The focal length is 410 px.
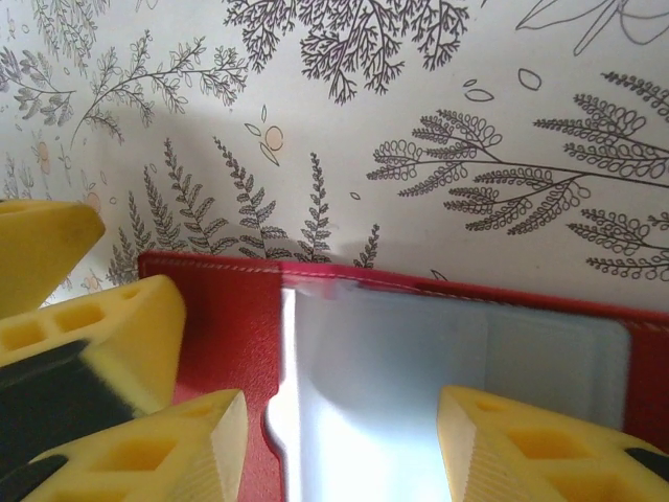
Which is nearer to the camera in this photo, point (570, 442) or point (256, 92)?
point (570, 442)

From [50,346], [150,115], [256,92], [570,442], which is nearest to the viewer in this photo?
[570,442]

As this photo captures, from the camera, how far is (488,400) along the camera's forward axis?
0.265 ft

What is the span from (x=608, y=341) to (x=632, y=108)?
4.4 cm

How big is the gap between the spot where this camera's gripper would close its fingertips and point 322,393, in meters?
0.03

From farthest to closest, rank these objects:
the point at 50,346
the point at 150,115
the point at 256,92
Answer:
the point at 150,115 → the point at 256,92 → the point at 50,346

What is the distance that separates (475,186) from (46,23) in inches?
8.75

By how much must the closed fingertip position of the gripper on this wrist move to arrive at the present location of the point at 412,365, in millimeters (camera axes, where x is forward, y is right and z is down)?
(12, 18, -6)

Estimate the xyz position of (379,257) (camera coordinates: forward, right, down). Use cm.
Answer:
(11.0, 1.1, 0.2)

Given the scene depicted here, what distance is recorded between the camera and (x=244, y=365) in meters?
0.14

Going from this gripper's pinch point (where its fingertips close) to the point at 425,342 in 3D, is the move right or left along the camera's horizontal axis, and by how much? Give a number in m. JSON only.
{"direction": "right", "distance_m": 0.021}

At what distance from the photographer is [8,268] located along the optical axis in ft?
0.52

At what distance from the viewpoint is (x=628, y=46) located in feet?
0.24

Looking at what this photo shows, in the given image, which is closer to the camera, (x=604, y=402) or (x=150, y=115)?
(x=604, y=402)

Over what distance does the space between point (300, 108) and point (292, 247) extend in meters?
0.04

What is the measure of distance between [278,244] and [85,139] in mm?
130

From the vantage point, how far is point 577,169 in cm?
8.0

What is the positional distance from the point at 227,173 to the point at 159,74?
5.1cm

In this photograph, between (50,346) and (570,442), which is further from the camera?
(50,346)

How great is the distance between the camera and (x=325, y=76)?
0.362ft

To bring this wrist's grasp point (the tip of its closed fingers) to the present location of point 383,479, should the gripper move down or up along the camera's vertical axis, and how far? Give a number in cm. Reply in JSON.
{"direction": "down", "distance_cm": 3.0}

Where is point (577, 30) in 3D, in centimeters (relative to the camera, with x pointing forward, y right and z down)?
(7.6, 4.6, -4.2)

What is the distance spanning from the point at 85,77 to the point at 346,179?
150 mm

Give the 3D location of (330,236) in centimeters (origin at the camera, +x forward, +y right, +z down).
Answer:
(11.9, -0.2, -0.4)

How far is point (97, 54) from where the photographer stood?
175 millimetres

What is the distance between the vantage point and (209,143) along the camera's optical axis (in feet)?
0.47

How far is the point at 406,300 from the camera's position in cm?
10.4
